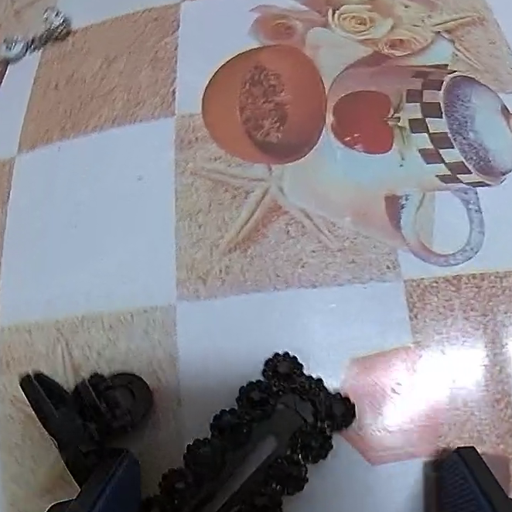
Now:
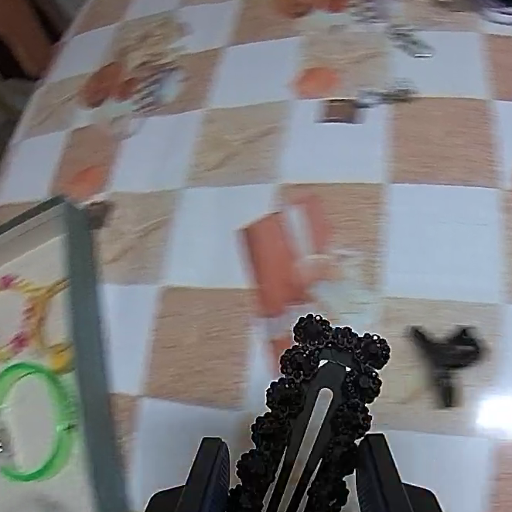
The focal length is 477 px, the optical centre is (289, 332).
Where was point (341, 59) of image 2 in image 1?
[3, 15]
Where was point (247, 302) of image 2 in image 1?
out of view
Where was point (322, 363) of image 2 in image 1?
moved
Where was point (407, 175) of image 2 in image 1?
[42, 135]
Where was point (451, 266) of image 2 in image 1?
[92, 257]
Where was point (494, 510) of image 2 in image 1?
out of view
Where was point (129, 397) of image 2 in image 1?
out of view
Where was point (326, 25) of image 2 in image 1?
out of view
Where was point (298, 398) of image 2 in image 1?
moved
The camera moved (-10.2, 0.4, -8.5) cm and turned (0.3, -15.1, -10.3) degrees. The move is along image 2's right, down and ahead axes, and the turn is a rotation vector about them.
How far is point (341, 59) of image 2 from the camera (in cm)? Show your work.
In image 1: (3, 15)
Lens distortion: too large to triangulate
Depth ≈ 28.6 cm
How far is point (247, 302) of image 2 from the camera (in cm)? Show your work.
In image 1: out of view, so can't triangulate
Depth ≈ 26.1 cm
